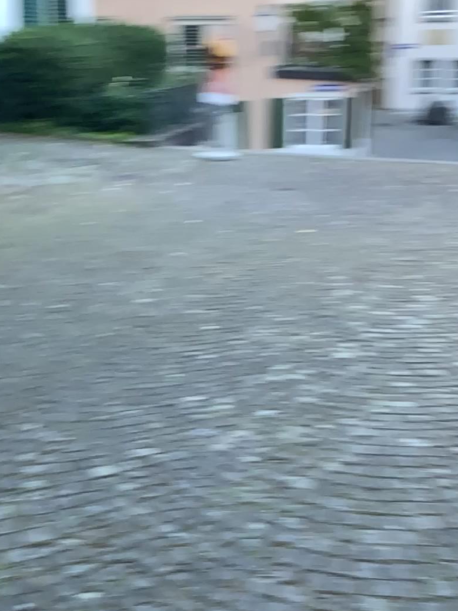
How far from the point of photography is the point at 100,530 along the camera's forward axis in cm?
292

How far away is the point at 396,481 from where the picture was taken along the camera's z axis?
3363mm

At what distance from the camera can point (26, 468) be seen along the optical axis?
339 cm

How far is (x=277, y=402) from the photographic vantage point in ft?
13.7

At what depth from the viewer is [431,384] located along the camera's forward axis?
450 centimetres

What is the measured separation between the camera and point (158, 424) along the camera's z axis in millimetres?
3875

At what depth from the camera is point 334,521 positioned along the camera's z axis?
3.04 meters

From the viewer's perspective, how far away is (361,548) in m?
2.87

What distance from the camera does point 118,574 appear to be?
2.66 metres
